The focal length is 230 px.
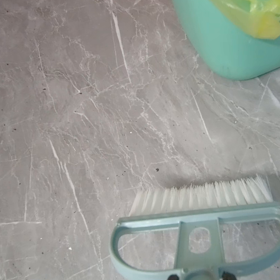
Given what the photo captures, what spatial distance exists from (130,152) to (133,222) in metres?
0.114

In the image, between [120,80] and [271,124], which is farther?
[120,80]

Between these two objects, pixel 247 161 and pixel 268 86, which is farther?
pixel 268 86

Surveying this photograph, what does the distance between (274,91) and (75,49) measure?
0.909 ft

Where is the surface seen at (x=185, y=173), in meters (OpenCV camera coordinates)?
(0.044, 0.030, 0.220)

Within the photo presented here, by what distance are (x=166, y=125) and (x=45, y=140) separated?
5.91 inches

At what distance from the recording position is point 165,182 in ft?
0.739

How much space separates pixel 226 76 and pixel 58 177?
0.208 meters

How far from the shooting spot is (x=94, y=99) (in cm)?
31.1

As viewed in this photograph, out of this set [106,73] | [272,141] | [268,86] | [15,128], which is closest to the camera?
[272,141]

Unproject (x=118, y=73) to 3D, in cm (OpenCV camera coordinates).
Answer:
(-2.3, -7.8, 31.3)

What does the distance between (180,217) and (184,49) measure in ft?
0.694

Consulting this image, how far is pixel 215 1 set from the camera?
0.475ft

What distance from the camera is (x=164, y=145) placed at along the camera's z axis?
242 millimetres

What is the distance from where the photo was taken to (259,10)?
0.449ft

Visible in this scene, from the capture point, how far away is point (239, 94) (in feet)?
0.750

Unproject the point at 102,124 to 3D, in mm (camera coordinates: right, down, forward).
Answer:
(-40, -16, 289)

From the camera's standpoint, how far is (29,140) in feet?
1.064

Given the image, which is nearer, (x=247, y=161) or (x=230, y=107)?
(x=247, y=161)

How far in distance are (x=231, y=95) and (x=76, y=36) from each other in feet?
0.821

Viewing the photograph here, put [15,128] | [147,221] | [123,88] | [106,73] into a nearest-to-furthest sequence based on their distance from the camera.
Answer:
[147,221]
[123,88]
[106,73]
[15,128]

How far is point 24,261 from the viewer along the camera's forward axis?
25.7 cm

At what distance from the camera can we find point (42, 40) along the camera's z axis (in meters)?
0.404
